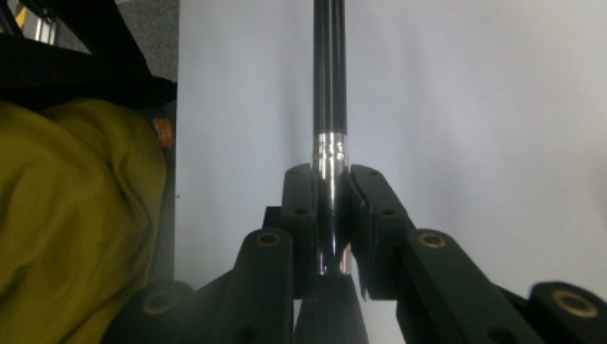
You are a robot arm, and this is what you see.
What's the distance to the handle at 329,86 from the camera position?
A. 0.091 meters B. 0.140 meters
A
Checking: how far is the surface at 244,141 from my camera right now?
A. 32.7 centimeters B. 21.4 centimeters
B
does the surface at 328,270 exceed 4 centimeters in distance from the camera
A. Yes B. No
A
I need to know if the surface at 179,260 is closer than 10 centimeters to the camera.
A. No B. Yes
A
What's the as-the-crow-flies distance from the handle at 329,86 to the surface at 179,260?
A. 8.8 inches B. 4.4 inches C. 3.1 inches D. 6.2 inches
D
